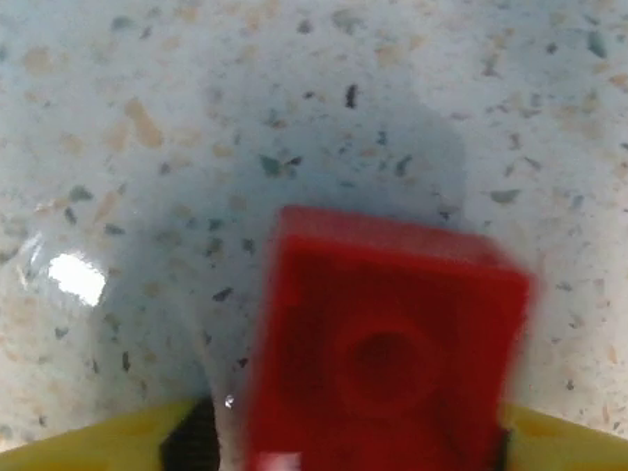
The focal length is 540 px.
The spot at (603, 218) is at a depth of 8 centimetres.
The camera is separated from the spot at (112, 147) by 8 centimetres.
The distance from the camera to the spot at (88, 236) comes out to 8 centimetres.
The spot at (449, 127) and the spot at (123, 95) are 5 centimetres apart.
